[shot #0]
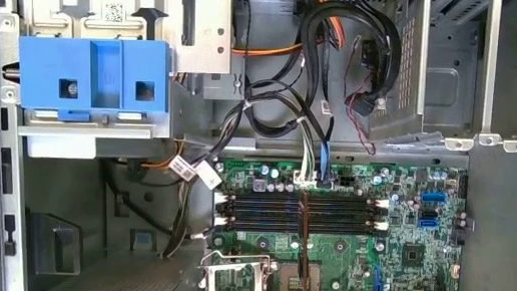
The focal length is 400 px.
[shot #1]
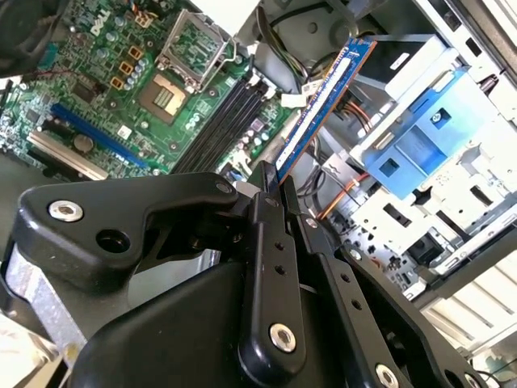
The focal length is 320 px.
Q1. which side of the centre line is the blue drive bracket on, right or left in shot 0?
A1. left

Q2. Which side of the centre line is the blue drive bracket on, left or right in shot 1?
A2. right

